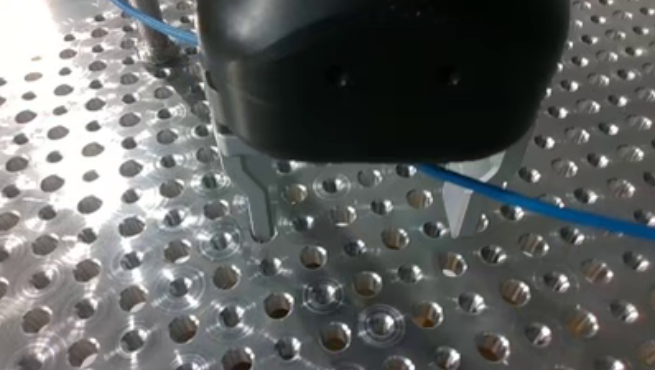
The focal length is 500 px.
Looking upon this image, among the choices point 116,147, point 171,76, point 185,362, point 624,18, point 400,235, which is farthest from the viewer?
point 624,18

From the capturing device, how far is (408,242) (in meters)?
0.17

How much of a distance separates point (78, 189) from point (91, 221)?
0.056 feet

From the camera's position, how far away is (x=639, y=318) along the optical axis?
0.15 meters

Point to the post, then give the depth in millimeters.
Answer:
(148, 9), 215 millimeters

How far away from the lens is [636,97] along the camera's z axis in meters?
0.21

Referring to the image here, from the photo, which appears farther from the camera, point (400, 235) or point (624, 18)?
point (624, 18)

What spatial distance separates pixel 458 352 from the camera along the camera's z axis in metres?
0.14

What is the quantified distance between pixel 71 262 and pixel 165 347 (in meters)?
0.05

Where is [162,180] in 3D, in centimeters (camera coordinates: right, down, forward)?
(-6.2, -0.2, 18.7)

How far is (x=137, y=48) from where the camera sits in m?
0.24

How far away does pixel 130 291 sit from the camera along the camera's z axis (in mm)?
157

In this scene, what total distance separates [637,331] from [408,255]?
0.227 feet

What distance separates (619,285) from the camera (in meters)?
0.15

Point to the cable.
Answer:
(550,209)

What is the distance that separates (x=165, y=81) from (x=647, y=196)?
0.652 ft

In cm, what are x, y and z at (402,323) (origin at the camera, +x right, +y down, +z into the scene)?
(2.2, 4.1, 14.8)

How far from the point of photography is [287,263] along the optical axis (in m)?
0.16

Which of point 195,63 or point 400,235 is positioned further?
point 195,63
